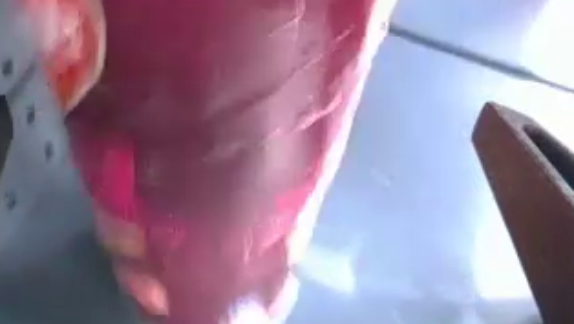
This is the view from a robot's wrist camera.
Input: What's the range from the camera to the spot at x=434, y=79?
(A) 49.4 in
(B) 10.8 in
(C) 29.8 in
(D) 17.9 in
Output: (B)
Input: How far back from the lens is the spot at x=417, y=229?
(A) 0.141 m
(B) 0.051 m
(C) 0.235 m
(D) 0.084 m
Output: (C)
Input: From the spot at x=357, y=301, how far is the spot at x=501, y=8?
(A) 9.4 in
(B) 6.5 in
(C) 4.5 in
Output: (B)
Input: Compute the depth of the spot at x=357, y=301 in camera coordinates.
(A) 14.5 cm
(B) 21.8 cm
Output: (B)
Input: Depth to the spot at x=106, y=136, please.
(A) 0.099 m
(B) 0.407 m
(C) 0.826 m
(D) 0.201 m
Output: (A)
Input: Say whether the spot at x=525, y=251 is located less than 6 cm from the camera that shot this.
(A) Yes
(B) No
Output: (B)
